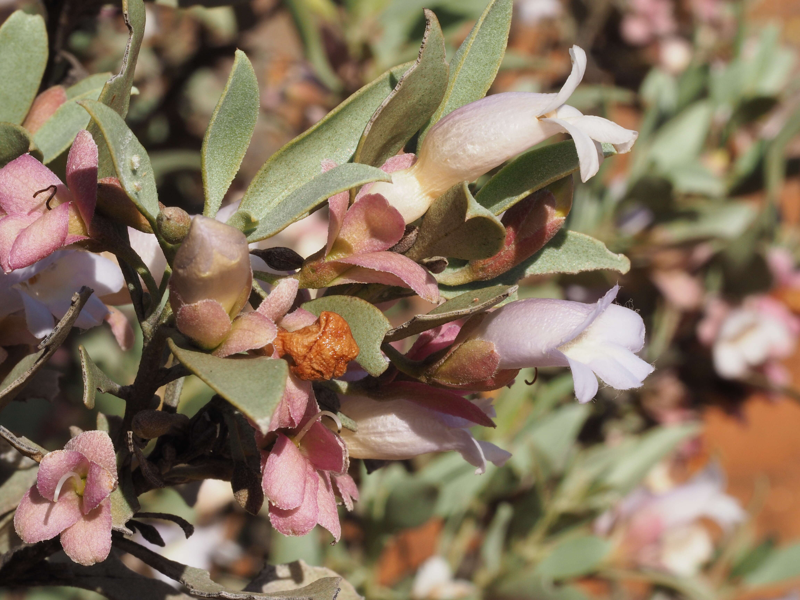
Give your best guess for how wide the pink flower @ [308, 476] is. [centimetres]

roughly 0.9 cm

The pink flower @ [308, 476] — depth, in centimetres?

roughly 11.1 cm

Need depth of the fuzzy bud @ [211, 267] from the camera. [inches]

roughly 3.9 in

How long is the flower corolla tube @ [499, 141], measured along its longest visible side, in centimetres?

roughly 2.7 cm

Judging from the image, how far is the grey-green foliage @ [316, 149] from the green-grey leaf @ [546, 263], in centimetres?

roughly 2.7 cm

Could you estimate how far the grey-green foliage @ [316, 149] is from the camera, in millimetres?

roughly 116 mm

